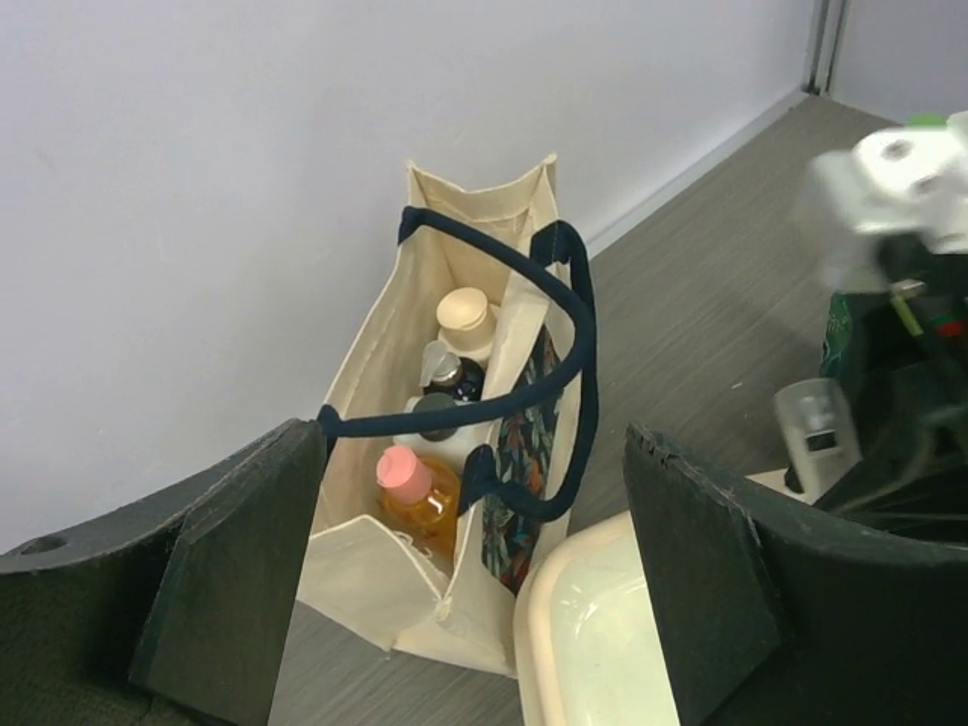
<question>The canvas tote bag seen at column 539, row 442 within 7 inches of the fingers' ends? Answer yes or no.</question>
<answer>No.</answer>
